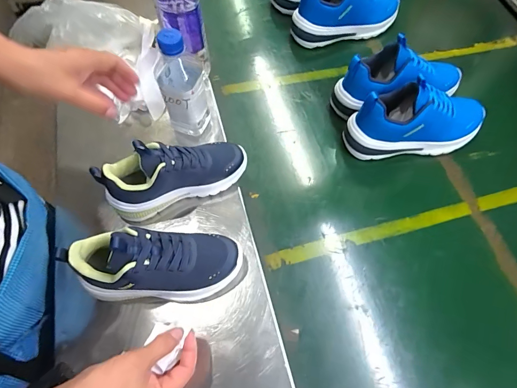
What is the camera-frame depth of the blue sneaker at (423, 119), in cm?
54.1
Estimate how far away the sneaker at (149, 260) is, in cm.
38.6
